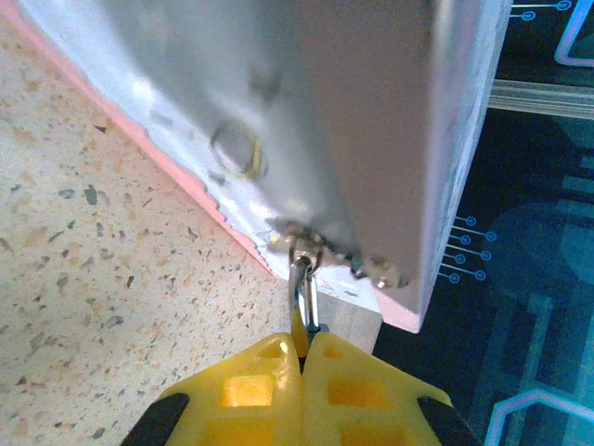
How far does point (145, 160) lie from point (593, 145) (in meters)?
0.776

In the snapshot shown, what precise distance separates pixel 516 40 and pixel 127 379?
0.712m

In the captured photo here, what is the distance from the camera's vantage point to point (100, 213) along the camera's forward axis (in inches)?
3.55

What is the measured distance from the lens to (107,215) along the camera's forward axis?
9.2 cm

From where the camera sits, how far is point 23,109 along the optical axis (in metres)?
0.070

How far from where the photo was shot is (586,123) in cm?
63.6

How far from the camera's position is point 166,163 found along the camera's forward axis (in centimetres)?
9.8

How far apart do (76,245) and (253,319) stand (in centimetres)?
10.8

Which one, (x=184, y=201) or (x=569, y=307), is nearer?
(x=184, y=201)

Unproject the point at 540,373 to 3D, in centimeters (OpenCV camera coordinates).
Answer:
(38.5, 23.8, 56.5)

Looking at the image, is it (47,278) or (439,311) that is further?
(439,311)

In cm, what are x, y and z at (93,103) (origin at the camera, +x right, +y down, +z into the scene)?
(-4.7, -2.7, 8.2)

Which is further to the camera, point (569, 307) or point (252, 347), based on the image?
point (569, 307)

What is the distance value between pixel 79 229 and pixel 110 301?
25 millimetres

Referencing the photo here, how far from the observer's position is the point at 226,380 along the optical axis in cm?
6.9

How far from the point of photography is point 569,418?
53.9 cm

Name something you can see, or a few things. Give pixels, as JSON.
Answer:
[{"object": "tin", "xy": [371, 111]}]

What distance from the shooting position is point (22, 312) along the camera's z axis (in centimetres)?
8.0
